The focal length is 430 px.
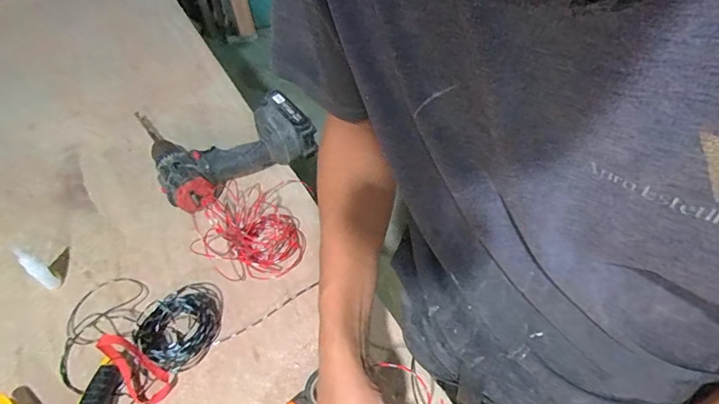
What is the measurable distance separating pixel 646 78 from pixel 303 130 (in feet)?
1.760

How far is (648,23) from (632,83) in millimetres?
26

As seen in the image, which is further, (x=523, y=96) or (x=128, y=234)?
(x=128, y=234)

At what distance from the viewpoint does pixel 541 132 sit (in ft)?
0.721

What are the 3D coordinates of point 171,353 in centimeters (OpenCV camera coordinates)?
(-20.9, 16.9, 49.1)

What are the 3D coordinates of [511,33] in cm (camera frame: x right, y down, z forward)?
(6.7, -7.5, 19.0)

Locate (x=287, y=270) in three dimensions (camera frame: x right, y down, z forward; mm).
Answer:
(-98, 92, 595)

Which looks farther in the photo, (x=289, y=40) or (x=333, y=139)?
(x=333, y=139)

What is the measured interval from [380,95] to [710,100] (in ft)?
0.556

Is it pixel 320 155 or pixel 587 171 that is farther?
pixel 320 155

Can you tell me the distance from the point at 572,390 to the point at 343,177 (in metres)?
0.253

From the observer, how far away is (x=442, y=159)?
26.9 cm

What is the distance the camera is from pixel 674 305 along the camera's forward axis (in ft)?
0.896

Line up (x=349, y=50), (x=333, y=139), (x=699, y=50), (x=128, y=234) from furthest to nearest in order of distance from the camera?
(x=128, y=234)
(x=333, y=139)
(x=349, y=50)
(x=699, y=50)

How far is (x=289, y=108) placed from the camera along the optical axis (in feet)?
2.235

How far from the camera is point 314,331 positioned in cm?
54.4

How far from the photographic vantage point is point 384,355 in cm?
51.8

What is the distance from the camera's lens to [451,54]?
0.219 metres

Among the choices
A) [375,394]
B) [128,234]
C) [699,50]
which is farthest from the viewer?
[128,234]

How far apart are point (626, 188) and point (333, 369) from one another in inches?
9.57

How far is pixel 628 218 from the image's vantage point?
0.222 metres

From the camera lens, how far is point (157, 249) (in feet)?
2.028

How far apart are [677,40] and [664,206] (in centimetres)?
8.1
